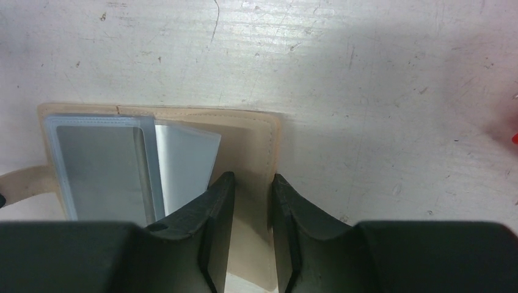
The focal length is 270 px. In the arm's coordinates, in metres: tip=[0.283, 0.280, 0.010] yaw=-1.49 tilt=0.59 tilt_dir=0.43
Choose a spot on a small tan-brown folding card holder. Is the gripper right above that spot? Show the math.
Small tan-brown folding card holder: pixel (248, 129)
Where the gripper would land: (252, 176)
Offset right in the picture ~ -0.002 m
Offset up in the picture ~ 0.028 m
Picture right, in the arm's axes = (cos(yaw), sin(yaw)) = (cos(-1.49), sin(-1.49)) = (0.081, -0.997)
Picture up, in the arm's axes = (-sin(yaw), cos(yaw)) = (0.997, 0.081)
Move = offset right * picture right + offset up * picture up = -0.002 * (0.081, -0.997) + 0.028 * (0.997, 0.081) = (0.028, 0.004) m
Target = tip + move = (0.283, 0.280) + (0.028, 0.004) = (0.311, 0.284) m
Length of the move = sqrt(0.028**2 + 0.004**2) = 0.028 m
Lined up (within 0.02 m)? 0.028 >= 0.02, so no
